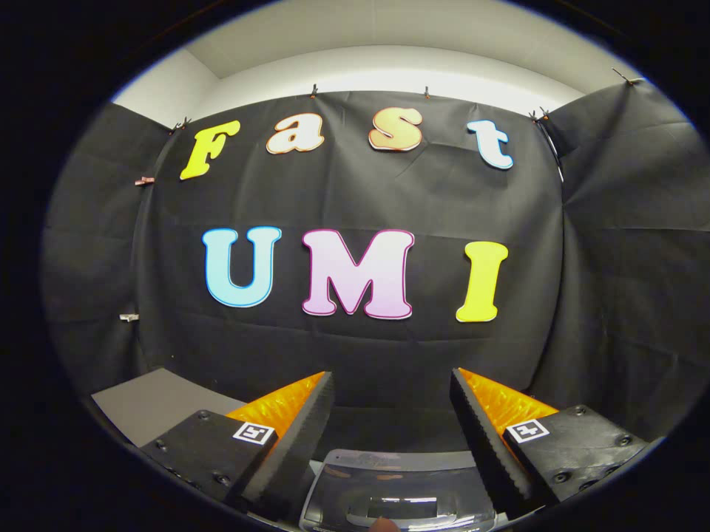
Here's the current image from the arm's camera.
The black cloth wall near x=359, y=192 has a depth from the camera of 29.5 inches.
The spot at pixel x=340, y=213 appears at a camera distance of 29.8 inches.
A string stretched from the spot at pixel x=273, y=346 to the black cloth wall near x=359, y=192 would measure 26.0 inches.
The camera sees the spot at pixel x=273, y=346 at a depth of 30.3 inches.
